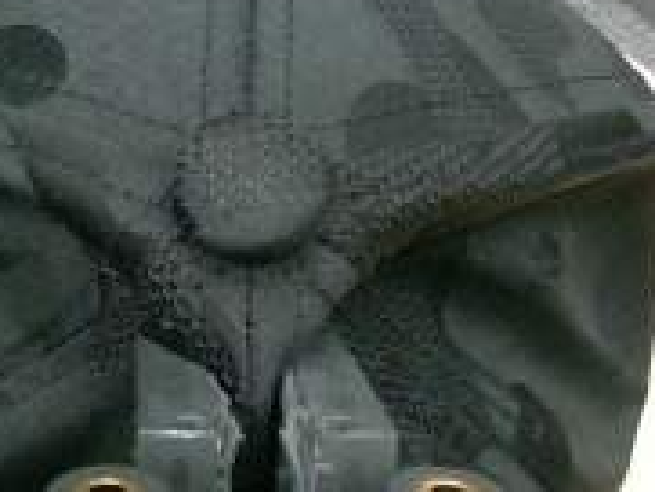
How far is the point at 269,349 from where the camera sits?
0.090 m

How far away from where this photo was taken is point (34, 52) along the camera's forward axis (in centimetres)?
9.6

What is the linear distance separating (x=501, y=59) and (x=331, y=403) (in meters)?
0.054

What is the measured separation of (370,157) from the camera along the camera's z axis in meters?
0.098

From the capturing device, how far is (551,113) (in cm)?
10.8

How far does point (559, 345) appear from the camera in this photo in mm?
118

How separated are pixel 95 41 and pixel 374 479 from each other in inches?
2.46

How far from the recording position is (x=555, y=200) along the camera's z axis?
0.111 m

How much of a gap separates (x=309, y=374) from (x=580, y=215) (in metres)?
0.049

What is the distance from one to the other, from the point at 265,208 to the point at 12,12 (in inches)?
1.73

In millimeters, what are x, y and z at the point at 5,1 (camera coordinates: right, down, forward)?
(-42, -33, 101)

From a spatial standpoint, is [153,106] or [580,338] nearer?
[153,106]

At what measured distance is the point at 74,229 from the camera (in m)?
0.092

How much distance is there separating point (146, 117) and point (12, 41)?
0.070 ft

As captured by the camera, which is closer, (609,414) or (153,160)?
(153,160)

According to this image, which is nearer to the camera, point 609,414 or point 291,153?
point 291,153

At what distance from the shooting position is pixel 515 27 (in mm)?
115

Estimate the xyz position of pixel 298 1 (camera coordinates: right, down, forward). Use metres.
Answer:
(-0.004, -0.031, 0.104)

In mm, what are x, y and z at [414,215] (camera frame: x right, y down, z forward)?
(10, -3, 97)

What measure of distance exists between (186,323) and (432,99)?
0.137ft

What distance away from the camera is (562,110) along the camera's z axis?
109mm
